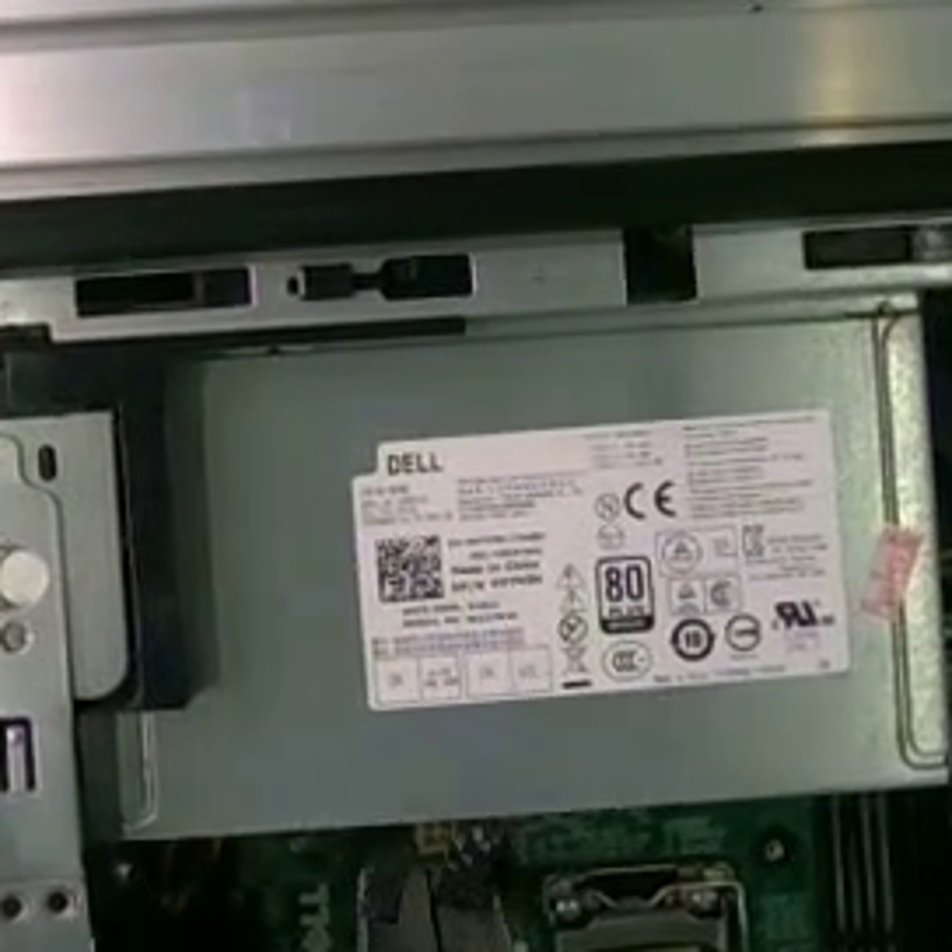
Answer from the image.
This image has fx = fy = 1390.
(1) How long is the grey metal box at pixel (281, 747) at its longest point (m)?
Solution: 0.116 meters.
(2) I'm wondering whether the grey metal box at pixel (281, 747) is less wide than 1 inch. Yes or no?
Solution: No.
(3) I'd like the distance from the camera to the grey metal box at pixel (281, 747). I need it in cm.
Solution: 21.9 centimeters.
